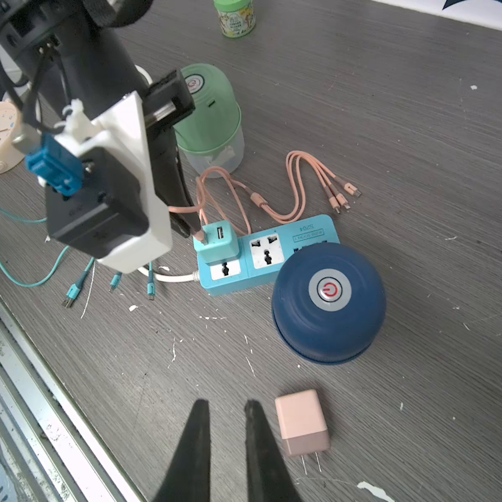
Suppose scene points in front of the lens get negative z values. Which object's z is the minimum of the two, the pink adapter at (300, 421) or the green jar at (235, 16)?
the green jar
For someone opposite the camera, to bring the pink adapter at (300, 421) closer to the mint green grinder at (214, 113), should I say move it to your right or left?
right
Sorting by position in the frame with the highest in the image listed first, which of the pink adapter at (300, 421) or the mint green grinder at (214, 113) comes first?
the mint green grinder
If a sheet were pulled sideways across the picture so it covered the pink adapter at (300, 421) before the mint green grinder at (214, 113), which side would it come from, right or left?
right
